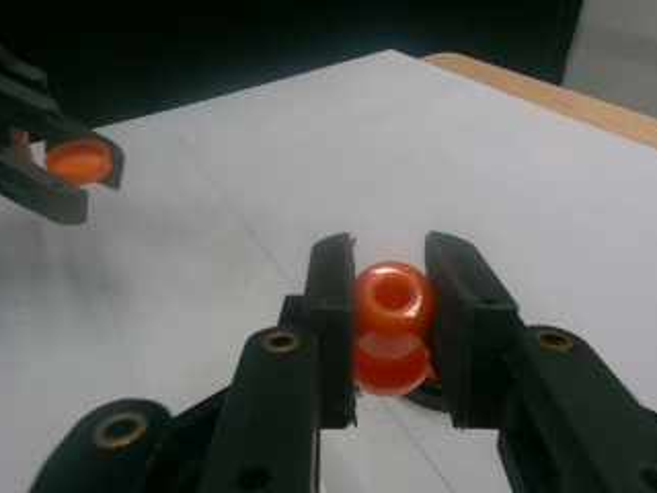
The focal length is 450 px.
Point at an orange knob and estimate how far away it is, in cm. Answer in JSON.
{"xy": [395, 292], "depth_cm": 9.5}
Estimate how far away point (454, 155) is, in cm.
35.6
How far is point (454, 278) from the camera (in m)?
0.083
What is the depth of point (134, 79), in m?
0.520
